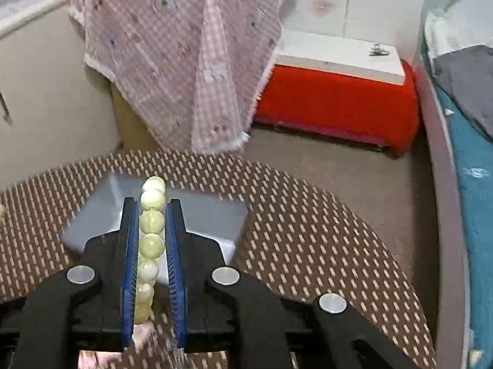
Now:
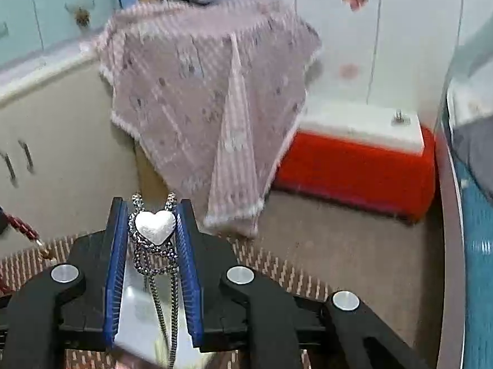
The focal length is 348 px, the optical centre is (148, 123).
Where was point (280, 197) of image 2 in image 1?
[261, 132]
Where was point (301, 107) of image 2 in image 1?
[277, 41]
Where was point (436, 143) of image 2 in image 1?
[416, 75]
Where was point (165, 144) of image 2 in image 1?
[141, 82]
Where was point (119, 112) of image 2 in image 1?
[93, 54]
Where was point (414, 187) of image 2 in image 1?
[398, 117]
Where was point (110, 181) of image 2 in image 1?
[88, 125]
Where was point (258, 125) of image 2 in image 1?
[236, 56]
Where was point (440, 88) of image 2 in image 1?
[417, 22]
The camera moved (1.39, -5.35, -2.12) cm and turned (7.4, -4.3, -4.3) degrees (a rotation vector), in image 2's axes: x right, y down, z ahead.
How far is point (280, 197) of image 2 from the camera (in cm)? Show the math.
In image 1: (261, 132)
Lens distortion: too large to triangulate
Depth: about 146.9 cm
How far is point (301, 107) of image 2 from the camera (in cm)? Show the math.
In image 1: (277, 41)
Lens distortion: too large to triangulate
Depth: about 132.9 cm
